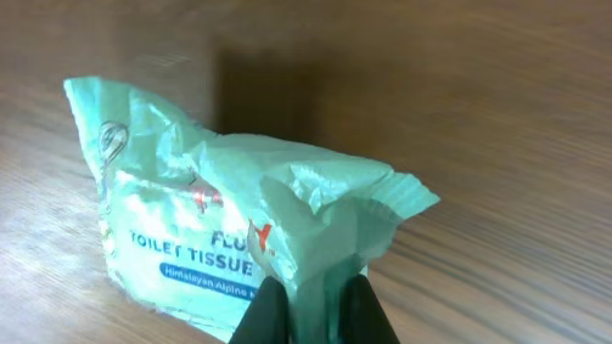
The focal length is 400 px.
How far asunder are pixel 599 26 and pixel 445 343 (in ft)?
0.40

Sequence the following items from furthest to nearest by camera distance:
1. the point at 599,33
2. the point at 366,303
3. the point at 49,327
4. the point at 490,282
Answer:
the point at 49,327, the point at 490,282, the point at 599,33, the point at 366,303

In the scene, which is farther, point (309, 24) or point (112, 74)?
point (112, 74)

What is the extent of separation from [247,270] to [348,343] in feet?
0.12

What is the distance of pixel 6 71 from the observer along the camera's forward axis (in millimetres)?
183

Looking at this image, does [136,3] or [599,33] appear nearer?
[599,33]

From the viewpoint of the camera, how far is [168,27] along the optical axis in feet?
0.52

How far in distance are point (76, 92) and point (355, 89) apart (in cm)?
9.0

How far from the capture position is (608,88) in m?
0.12

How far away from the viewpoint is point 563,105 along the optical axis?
12.7 cm

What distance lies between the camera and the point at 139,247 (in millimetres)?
105

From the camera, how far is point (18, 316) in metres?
0.21

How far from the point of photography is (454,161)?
139mm

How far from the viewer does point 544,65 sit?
0.13 metres

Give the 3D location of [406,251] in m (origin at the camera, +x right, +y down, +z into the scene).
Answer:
(0.038, 0.030, 0.149)

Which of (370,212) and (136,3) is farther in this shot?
(136,3)

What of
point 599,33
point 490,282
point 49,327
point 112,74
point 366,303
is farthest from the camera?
point 49,327

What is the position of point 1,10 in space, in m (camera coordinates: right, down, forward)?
(-0.140, -0.074, 0.177)

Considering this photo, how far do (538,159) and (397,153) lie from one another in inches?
1.84

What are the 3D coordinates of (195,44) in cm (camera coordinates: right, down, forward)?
(-4.4, -5.1, 15.6)

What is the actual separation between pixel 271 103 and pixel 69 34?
0.10 metres

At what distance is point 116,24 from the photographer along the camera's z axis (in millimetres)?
163
